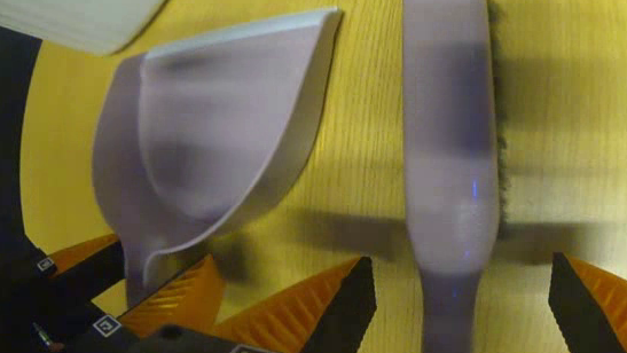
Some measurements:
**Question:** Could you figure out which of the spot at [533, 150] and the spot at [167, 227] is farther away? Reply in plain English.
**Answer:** The spot at [167, 227], it's more distant.

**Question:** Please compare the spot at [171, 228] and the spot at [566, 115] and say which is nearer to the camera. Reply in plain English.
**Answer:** The spot at [566, 115].

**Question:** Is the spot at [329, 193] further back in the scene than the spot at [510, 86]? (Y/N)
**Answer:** Y

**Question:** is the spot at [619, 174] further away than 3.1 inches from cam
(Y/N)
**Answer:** Y

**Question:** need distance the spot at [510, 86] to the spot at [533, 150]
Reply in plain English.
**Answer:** Looks like 1.4 inches.

